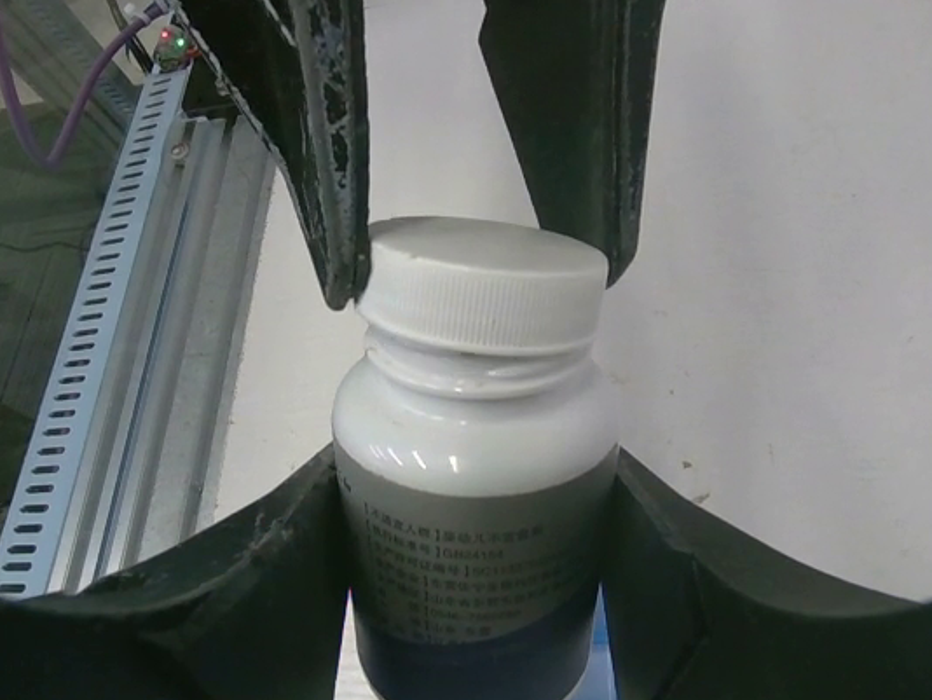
How far would I have to move to get from the white cap located at [456, 285] to the white bottle located at [475, 425] in a straight line? Reply in plain English.
=> Straight line: 2.2 cm.
Edge to edge, how wide is the white cap located at [456, 285]? Reply in plain English.
=> About 3.5 cm.
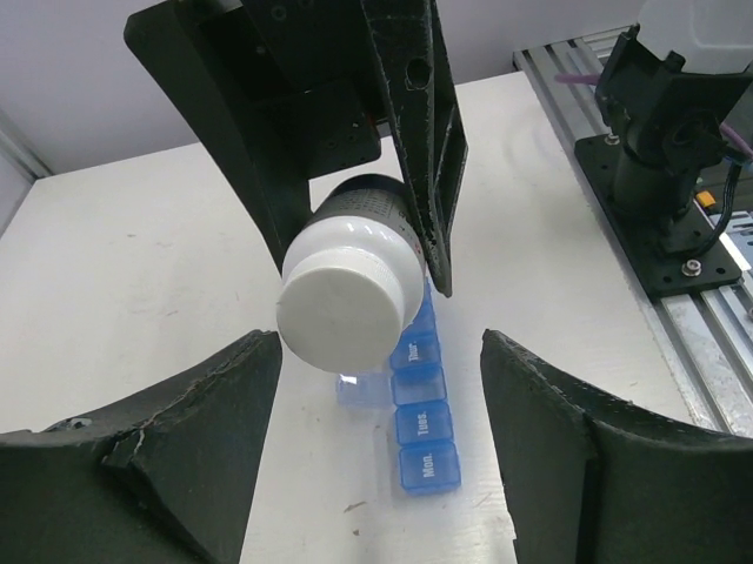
How far would I have to move to get from the metal rail located at [701, 329] to the white pill bottle located at [354, 267] in a straight line? Reply in plain English.
=> Straight line: 32.5 cm.
Edge to edge, how wide is the white pill bottle located at [354, 267]? Reply in plain English.
=> About 4.7 cm.
